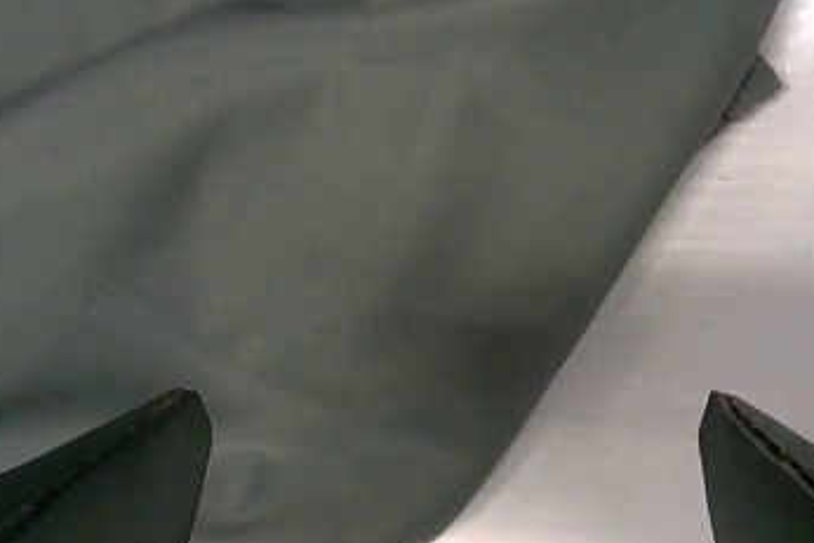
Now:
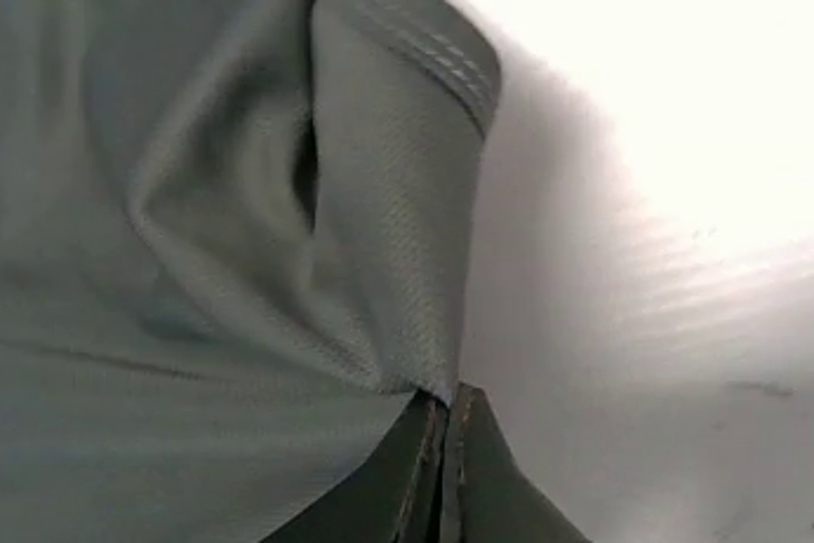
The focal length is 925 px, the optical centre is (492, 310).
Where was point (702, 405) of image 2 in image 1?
out of view
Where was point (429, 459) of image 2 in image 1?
on the gripper
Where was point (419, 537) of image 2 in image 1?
on the gripper
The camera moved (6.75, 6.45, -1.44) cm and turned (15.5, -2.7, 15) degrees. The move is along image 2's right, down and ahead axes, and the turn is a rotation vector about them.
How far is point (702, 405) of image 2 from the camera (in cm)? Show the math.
Same point in image 1: out of view, so can't triangulate
Depth ≈ 22.3 cm
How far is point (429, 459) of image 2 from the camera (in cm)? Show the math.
Same point in image 1: it moves with the camera, so can't triangulate
Depth ≈ 11.0 cm
